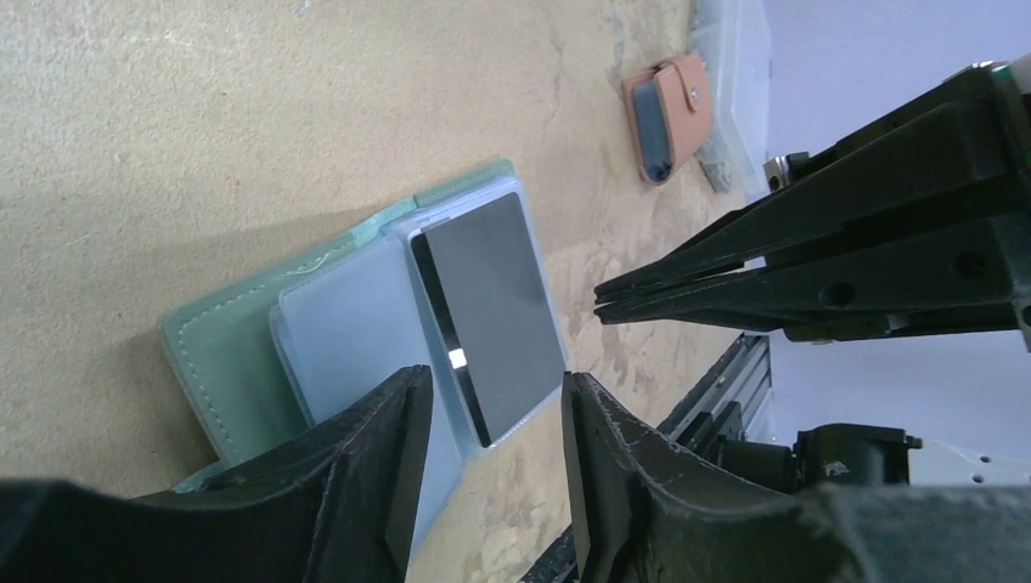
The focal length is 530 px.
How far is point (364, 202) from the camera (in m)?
0.176
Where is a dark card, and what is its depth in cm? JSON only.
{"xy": [493, 304], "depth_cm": 19.9}
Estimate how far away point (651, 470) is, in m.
0.077
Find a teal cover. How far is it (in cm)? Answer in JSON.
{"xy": [225, 358], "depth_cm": 11.8}
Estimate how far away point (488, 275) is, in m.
0.196
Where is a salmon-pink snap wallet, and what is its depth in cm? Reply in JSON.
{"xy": [669, 115], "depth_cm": 34.4}
